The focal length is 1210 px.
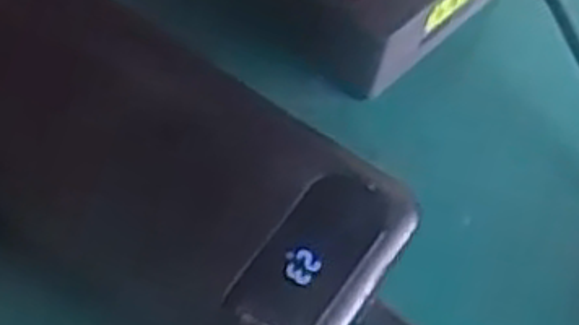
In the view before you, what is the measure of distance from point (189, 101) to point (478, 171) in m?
0.094

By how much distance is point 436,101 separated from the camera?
37.0 cm

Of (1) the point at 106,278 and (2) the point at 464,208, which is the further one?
(2) the point at 464,208

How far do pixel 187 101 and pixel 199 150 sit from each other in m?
0.014

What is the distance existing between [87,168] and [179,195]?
0.082 ft

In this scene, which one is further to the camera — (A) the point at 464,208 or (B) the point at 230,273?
(A) the point at 464,208

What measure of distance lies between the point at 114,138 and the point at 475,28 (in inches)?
5.04

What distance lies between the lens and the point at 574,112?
37.5 centimetres

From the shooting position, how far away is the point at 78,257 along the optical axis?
1.006 feet

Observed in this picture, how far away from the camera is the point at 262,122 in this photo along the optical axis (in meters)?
0.324

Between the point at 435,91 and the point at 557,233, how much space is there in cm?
5.6

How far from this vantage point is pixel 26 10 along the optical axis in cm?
33.2

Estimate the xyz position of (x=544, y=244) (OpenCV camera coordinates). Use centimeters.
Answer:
(7.2, 2.3, 35.0)

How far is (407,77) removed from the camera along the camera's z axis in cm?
37.1

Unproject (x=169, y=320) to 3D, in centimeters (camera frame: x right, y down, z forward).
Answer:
(-3.0, 3.9, 30.2)

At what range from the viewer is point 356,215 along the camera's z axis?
1.041 ft

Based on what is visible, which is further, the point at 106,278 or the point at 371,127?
the point at 371,127

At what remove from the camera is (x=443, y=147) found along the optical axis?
0.363m

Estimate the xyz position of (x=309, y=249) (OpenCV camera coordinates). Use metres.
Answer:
(0.005, 0.022, 0.311)

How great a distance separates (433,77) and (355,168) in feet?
0.201

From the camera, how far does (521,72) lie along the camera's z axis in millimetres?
380
